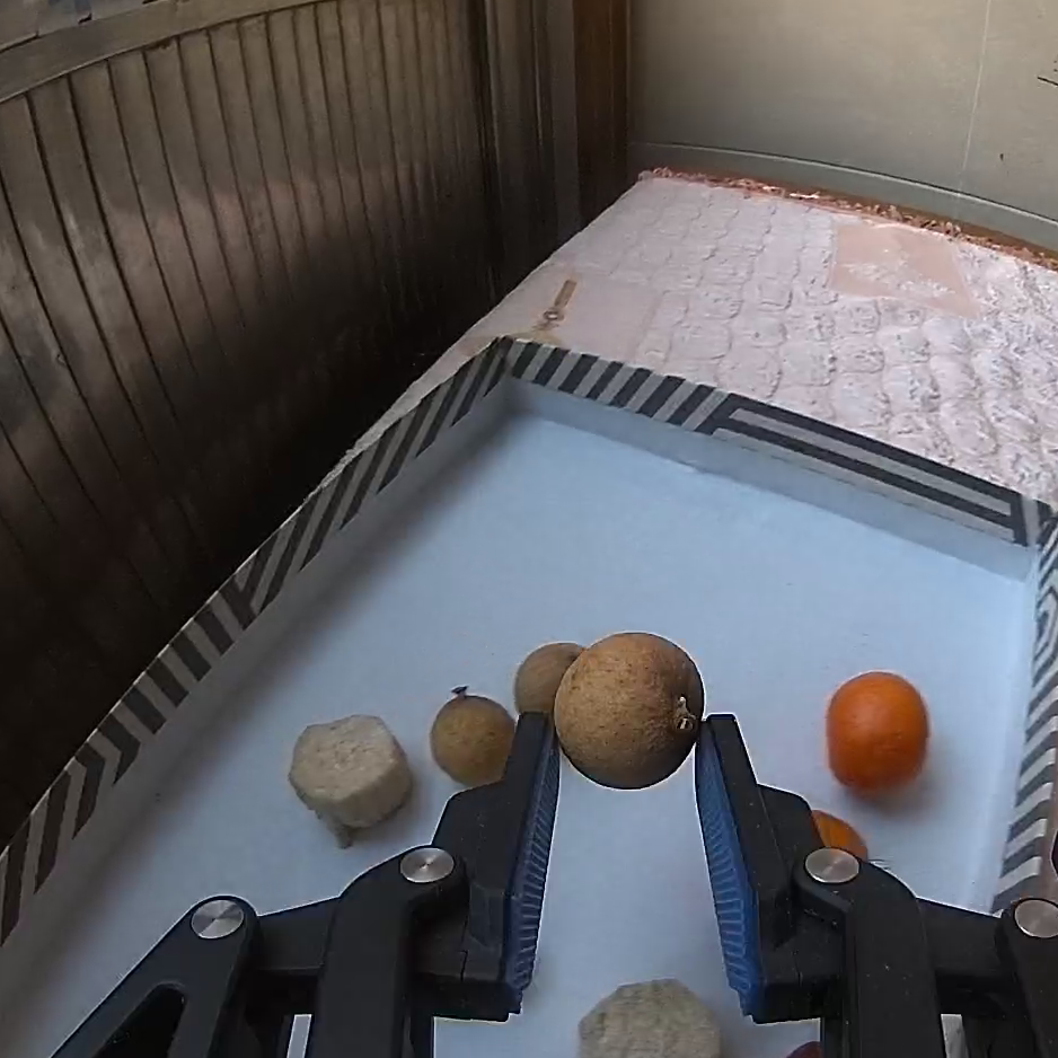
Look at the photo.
<question>Suppose a robot drags the orange at pixel (872, 713) a little to the right. Relative to the image, is that toward the centre or away from the centre?</question>
<answer>Away from the centre</answer>
<question>Which side of the orange at pixel (872, 713), left or right as the camera sees it, would you poke so that it slides closer to the brown fruit at pixel (628, 698)?</question>
<answer>Right</answer>
<question>If you moved straight from the lens to each object at the same pace, which trip, to the brown fruit at pixel (628, 698) or the orange at pixel (872, 713), would be quicker?</question>
<answer>The brown fruit</answer>
<question>If a cord tied at the lens exactly reached the brown fruit at pixel (628, 698), would it be too short for the orange at pixel (872, 713)?</question>
<answer>Yes</answer>
